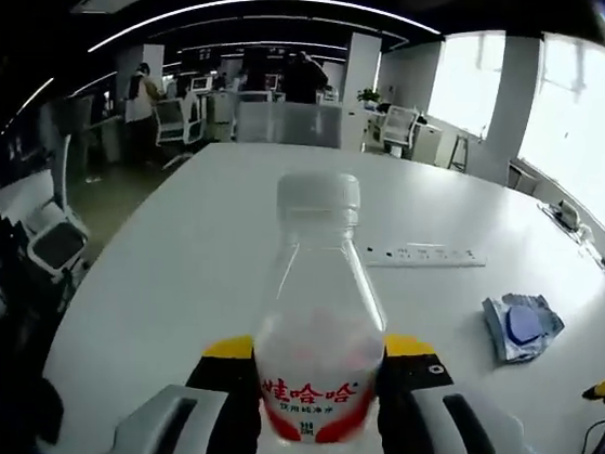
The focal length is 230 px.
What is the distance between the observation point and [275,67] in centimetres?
244.3

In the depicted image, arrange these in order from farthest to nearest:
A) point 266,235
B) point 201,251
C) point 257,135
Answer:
point 257,135 → point 266,235 → point 201,251

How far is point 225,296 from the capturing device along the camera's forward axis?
269mm

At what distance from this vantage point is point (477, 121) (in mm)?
2292

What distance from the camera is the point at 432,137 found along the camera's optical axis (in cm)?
267.7

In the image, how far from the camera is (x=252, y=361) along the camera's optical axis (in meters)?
0.082

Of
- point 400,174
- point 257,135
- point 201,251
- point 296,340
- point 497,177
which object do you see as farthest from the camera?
point 497,177

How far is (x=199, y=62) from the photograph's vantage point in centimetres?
236.4

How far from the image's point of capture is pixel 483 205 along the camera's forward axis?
23.56 inches

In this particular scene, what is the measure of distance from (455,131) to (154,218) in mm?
3915

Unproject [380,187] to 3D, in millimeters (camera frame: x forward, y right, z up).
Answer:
(576, 205, 105)

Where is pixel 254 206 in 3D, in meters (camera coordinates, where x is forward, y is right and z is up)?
(0.448, -0.095, 0.041)

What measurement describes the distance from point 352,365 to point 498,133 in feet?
10.746

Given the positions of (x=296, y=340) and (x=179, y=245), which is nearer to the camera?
(x=296, y=340)

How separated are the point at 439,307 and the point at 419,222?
0.745 feet

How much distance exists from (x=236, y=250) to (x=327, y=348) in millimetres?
293

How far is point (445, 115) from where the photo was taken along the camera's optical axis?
304.7cm

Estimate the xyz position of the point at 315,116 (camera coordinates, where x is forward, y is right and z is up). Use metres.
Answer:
(0.872, 0.047, 0.459)

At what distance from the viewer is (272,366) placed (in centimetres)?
7.4

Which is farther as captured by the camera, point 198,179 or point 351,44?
point 351,44

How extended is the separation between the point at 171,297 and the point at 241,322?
105mm

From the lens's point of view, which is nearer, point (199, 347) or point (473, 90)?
point (199, 347)

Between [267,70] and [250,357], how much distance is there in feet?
10.470
